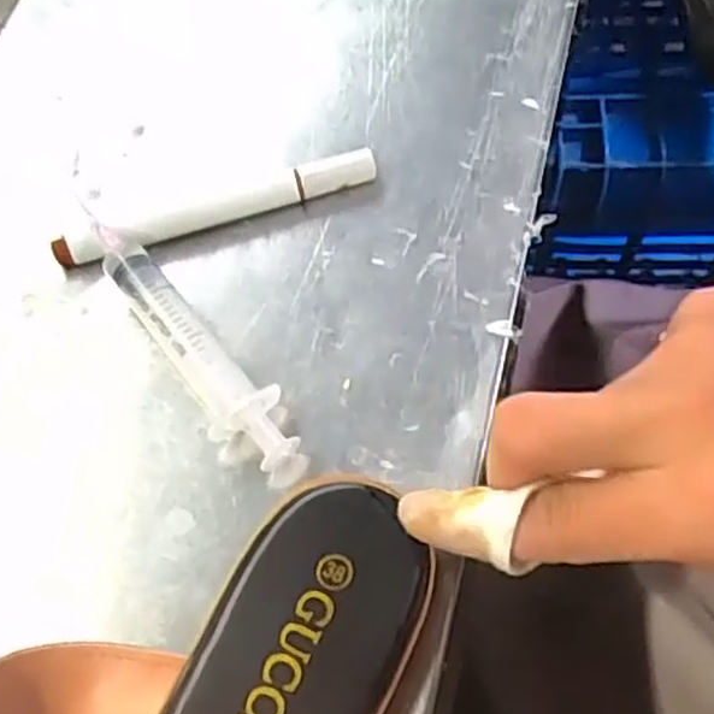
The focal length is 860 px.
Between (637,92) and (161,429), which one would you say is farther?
(637,92)

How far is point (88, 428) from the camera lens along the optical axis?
0.30 metres

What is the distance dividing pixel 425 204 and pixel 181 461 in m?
0.13

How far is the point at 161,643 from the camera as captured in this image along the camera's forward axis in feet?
0.86

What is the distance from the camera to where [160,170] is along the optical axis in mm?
347

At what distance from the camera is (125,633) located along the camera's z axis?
0.26 metres

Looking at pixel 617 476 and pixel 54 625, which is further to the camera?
pixel 54 625

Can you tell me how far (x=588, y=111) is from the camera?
0.48 meters

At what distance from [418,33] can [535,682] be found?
0.930ft

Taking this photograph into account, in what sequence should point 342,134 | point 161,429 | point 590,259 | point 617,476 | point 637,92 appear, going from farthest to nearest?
point 590,259 > point 637,92 > point 342,134 > point 161,429 > point 617,476

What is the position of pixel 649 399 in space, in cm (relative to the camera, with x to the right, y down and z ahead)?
(7.5, 1.1, 22.1)

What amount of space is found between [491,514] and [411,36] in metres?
0.23

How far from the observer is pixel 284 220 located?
1.099 ft

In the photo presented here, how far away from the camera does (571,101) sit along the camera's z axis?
48.3cm

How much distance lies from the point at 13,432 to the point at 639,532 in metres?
0.22

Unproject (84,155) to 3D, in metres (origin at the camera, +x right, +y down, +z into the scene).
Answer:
(-0.111, -0.082, 0.350)

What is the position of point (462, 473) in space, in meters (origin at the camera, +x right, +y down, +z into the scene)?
(0.035, 0.038, 0.280)

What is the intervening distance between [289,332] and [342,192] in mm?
65

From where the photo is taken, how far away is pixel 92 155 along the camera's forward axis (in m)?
0.35

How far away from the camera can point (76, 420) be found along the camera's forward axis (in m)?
0.30

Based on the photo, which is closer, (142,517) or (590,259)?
(142,517)

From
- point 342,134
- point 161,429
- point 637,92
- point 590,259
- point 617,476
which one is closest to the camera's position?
point 617,476

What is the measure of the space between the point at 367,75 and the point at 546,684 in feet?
0.89
